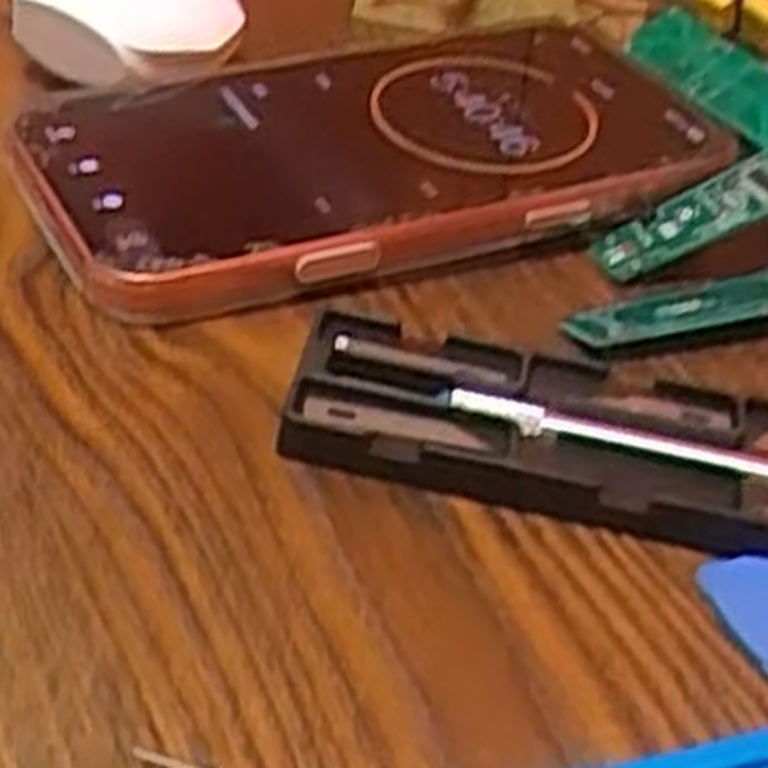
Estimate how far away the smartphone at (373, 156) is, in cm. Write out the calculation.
Edges: (33, 220), (704, 114)
True span across the view ≈ 16.1 cm
Span in pixels = √((704 - 33)² + (220 - 114)²) = 679 px
Focal length ≈ 1480 px
Depth = focal length · true span / span in pixels = 1480 · 16.1 / 679 = 35.1 cm
